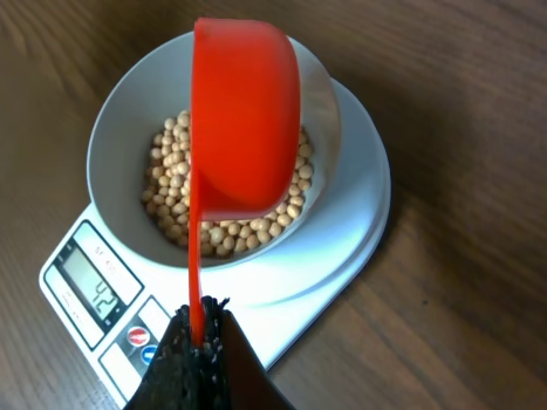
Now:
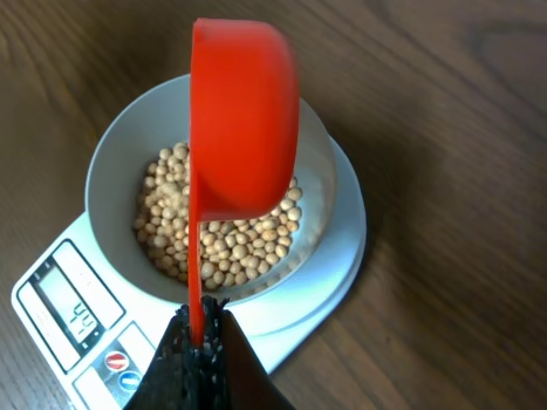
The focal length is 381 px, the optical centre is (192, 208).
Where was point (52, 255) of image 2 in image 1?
[72, 237]
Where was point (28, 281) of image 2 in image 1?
[53, 264]
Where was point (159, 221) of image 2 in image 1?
[167, 191]
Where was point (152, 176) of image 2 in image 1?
[158, 147]
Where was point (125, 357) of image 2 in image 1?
[146, 332]
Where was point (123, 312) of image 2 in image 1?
[141, 287]
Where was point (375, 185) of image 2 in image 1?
[402, 137]
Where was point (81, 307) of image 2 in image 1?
[102, 285]
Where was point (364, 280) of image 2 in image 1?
[394, 239]
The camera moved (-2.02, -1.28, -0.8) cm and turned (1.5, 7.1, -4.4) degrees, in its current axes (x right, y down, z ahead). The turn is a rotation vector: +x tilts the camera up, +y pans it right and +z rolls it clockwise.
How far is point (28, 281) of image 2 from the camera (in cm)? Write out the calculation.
Match in image 1: (53, 264)
Lens distortion: small
Corrected for the turn = (53, 264) rotated by (-1.5, -7.1, 4.4) degrees = (-9, 264)
Disparity in x = -9 − 28 = -37 px
Pixels from centre = -9 − 192 = -201 px
Depth = (focal length × move right − pixels from centre × move ahead) ÷ disparity = (381 × (-2.02) − (-201) × (-0.8)) ÷ (-37) = (-769.62 − 160.8) ÷ (-37) = -930.42 ÷ (-37) = 25.1 cm
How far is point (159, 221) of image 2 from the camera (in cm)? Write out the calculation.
Match in image 1: (167, 191)
Lens distortion: small
Corrected for the turn = (167, 191) rotated by (-1.5, -7.1, 4.4) degrees = (120, 197)
Disparity in x = 120 − 159 = -39 px
Pixels from centre = 120 − 192 = -72 px
Depth = (focal length × move right − pixels from centre × move ahead) ÷ disparity = (381 × (-2.02) − (-72) × (-0.8)) ÷ (-39) = (-769.62 − 57.6) ÷ (-39) = -827.22 ÷ (-39) = 21.2 cm
